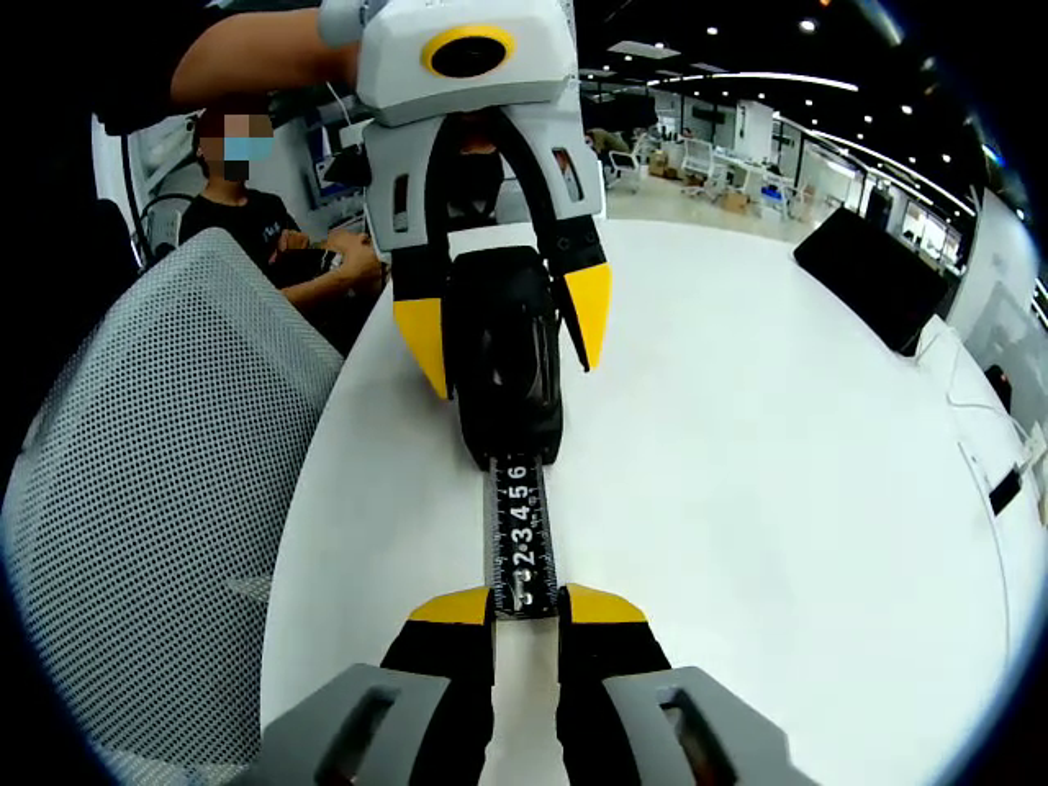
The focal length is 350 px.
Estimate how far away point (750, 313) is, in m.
0.250
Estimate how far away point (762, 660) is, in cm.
9.3
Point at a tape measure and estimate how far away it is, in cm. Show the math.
Position in the image: (521, 544)
Edges: (493, 540), (550, 534)
Span in pixels = √((550 − 493)² + (540 − 534)²) = 57 px
Physical span ≈ 2.3 cm
Depth = focal length × physical span ÷ span in pixels = 350 × 2.3 ÷ 57 = 14.1 cm
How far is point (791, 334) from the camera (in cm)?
23.1
